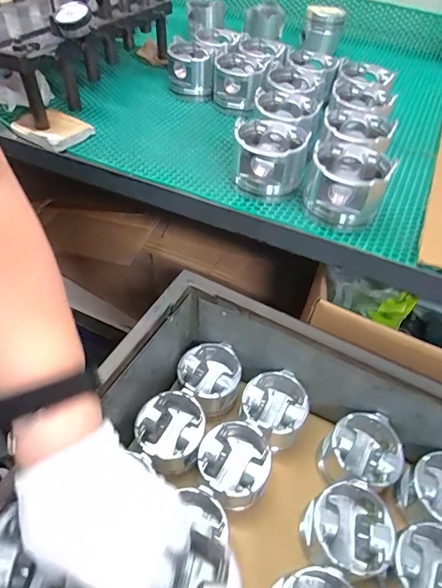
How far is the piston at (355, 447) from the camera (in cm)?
58.1
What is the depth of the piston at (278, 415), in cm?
62.0
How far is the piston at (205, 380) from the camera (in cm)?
65.6
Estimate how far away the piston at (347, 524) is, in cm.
51.2
